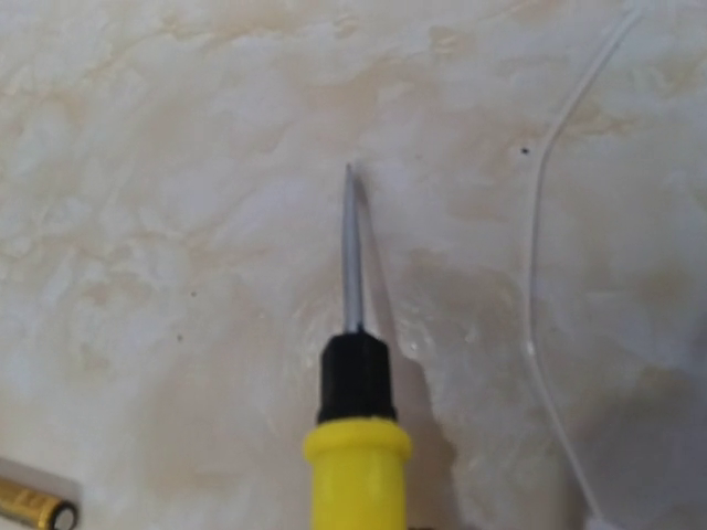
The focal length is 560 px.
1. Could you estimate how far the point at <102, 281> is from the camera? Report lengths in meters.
roughly 0.151 meters
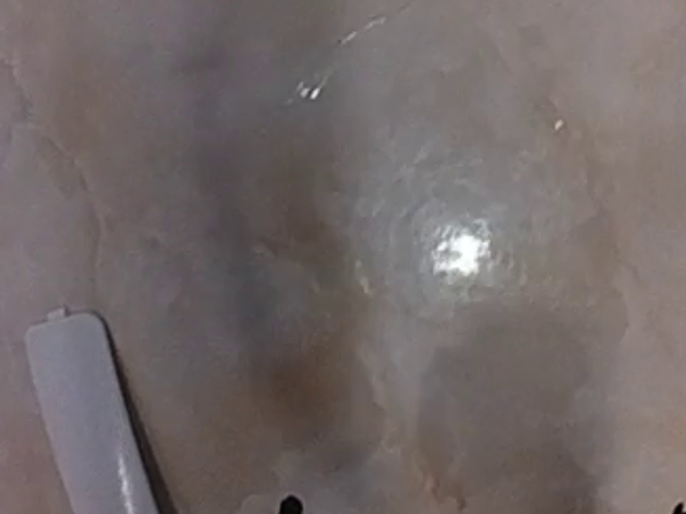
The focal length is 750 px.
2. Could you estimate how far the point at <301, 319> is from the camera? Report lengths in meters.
roughly 0.146 meters
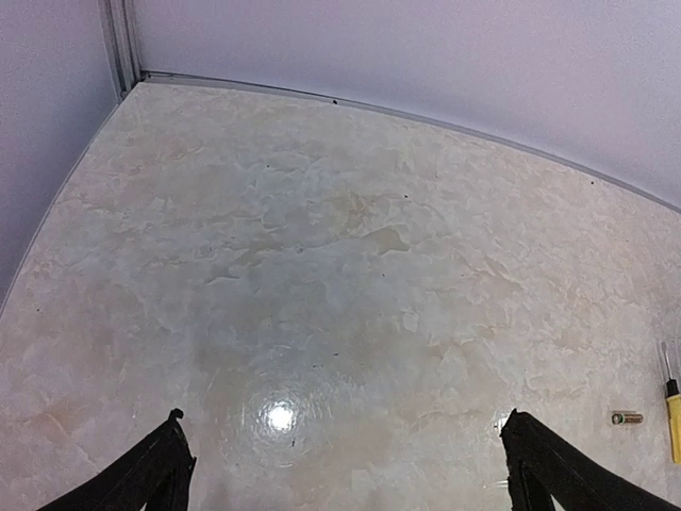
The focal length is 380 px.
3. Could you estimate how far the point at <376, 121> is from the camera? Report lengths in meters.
roughly 0.429 meters
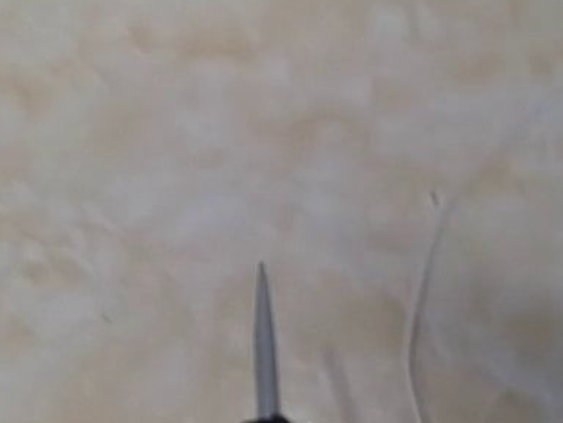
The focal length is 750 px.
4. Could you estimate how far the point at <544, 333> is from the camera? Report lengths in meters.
roughly 0.176 meters
